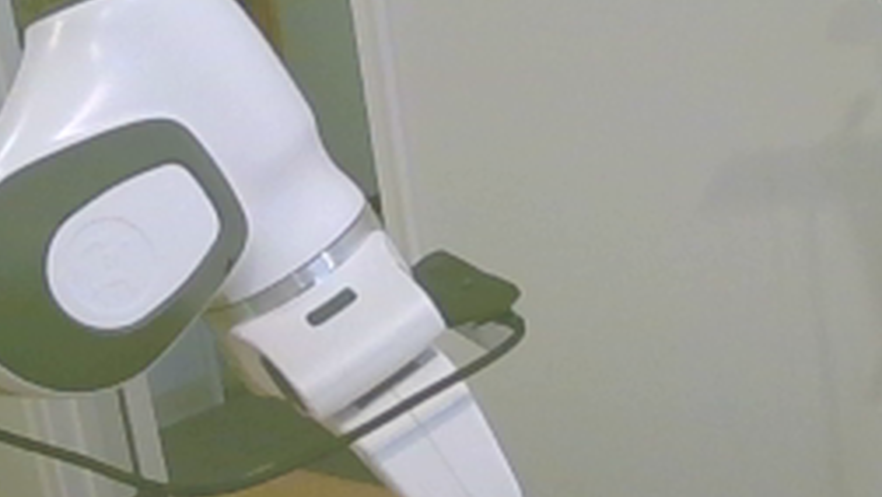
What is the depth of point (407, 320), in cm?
52.9
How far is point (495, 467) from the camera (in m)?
0.539
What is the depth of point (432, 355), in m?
0.541
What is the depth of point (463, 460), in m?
0.534
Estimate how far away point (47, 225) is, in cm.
47.2
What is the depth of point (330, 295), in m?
0.554
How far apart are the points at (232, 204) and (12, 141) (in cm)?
8.2
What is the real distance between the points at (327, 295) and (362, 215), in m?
0.042
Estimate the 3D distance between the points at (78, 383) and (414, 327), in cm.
12.6
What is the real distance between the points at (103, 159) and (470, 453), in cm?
17.6
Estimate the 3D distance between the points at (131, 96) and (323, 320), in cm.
11.2
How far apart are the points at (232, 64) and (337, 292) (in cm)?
9.8
